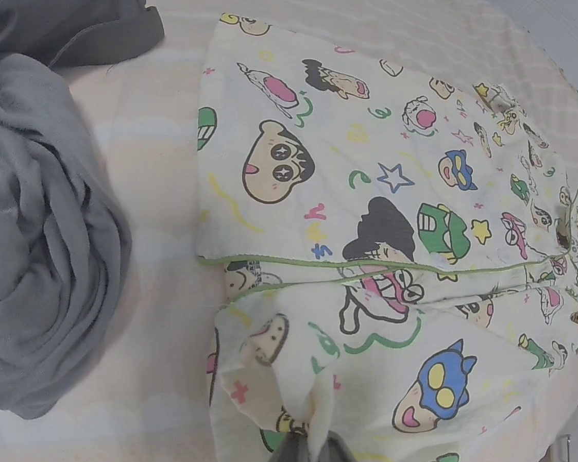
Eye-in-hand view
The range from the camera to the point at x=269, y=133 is 16.0 cm.
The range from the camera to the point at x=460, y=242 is 17.3 cm.
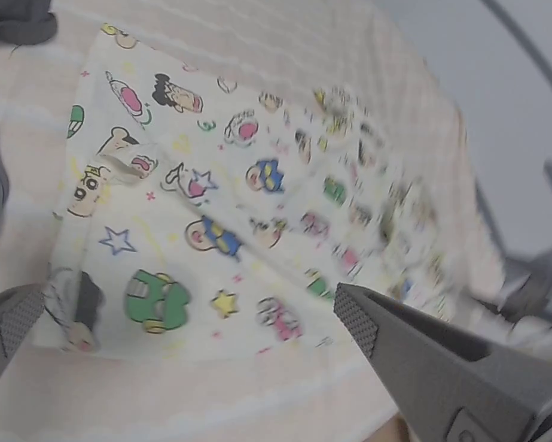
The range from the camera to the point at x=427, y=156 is 73.9 cm.
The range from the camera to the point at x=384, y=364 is 8.5 cm.
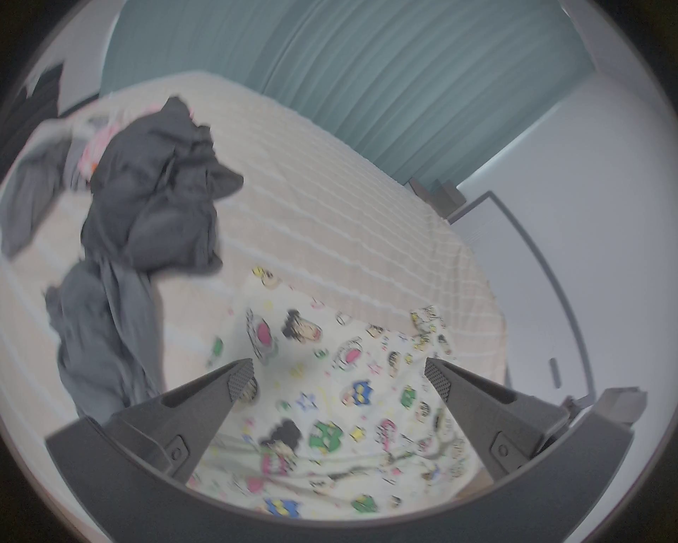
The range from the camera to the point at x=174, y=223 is 15.4 cm.
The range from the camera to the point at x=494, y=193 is 106.6 cm.
